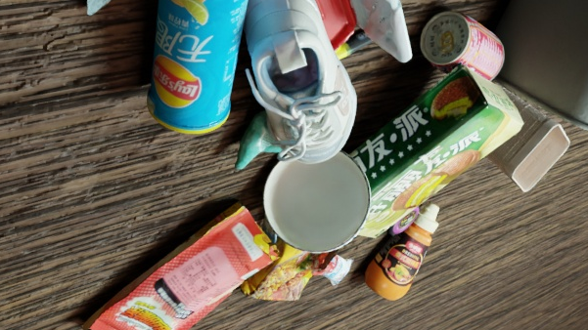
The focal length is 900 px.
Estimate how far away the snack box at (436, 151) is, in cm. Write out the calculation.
Edges: (356, 234), (517, 108)
Actual size ≈ 23.6 cm
Size in pixels = √((517 - 356)² + (234 - 108)²) = 204 px
Depth = focal length × actual size / size in pixels = 900 × 23.6 / 204 = 104.1 cm
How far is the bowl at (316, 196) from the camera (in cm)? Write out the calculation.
Edges: (262, 202), (370, 202)
Actual size ≈ 11.8 cm
Size in pixels = 370 - 262 = 108 px
Depth = focal length × actual size / size in pixels = 900 × 11.8 / 108 = 98.3 cm
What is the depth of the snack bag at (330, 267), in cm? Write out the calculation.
Edges: (315, 257), (350, 271)
Actual size ≈ 4.6 cm
Size in pixels = √((350 - 315)² + (271 - 257)²) = 38 px
Depth = focal length × actual size / size in pixels = 900 × 4.6 / 38 = 108.9 cm
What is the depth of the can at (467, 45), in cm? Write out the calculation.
Edges: (420, 34), (504, 56)
Actual size ≈ 9.8 cm
Size in pixels = √((504 - 420)² + (56 - 34)²) = 87 px
Depth = focal length × actual size / size in pixels = 900 × 9.8 / 87 = 101.4 cm
